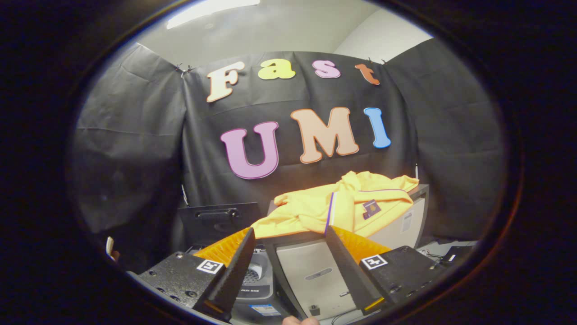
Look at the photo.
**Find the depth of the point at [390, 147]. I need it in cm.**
79.6 cm

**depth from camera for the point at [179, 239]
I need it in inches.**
17.3 in

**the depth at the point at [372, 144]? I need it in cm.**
76.8 cm

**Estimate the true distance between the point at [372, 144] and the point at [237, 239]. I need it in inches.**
34.2 in

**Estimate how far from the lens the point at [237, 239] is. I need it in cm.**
11.2 cm

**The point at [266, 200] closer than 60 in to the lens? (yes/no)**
yes

